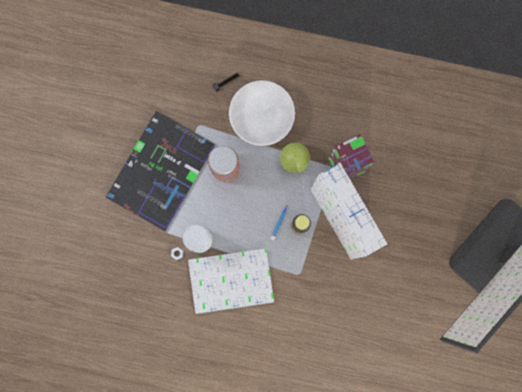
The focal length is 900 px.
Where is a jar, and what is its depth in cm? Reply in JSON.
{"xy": [197, 238], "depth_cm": 202.7}
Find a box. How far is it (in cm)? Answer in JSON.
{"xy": [347, 212], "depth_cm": 183.8}
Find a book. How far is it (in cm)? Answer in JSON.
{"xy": [231, 281], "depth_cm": 212.6}
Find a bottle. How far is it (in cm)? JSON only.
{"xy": [301, 224], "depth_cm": 201.3}
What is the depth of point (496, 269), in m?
2.132
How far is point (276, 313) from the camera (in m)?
2.134
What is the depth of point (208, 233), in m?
2.046
